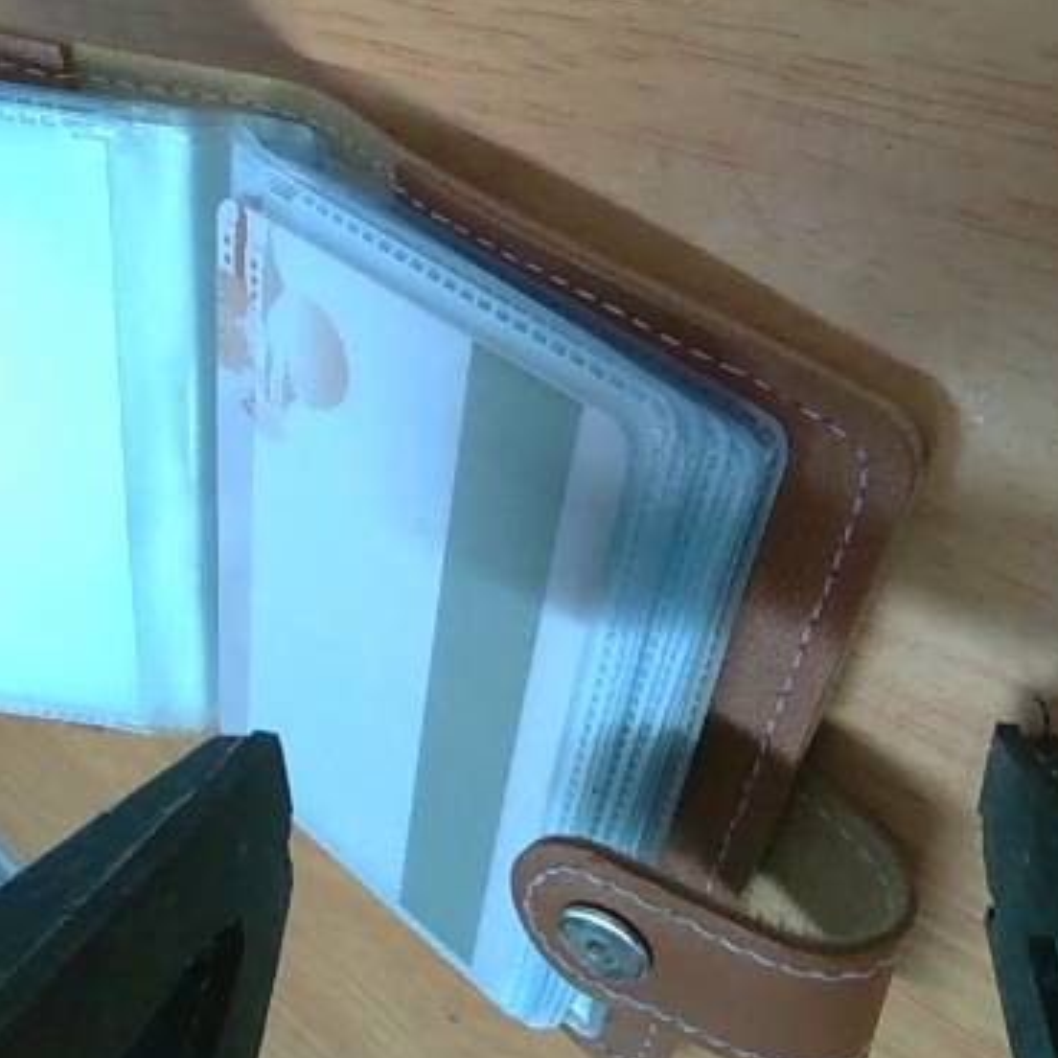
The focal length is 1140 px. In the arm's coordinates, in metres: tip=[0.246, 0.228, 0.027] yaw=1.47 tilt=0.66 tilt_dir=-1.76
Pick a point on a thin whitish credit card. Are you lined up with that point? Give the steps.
Thin whitish credit card: pixel (418, 495)
Where the gripper would land if lowered vertically: (716, 722)
Gap right in the image ≈ -0.033 m
Gap up in the image ≈ 0.015 m
Image right, in the arm's axes = (cos(yaw), sin(yaw)) = (cos(1.47), sin(1.47)) = (0.101, 0.995)
Image up, in the arm's axes = (-sin(yaw), cos(yaw)) = (-0.995, 0.101)
Move = gap right × image right + gap up × image up = -0.033 × (0.101, 0.995) + 0.015 × (-0.995, 0.101) = (-0.018, -0.031) m
New position = tip + move = (0.246, 0.228) + (-0.018, -0.031) = (0.228, 0.197) m
Distance to move = √((-0.018)² + (-0.031)²) = 0.036 m
Lined up (within 0.02 m)? 0.036 ≥ 0.02, so no
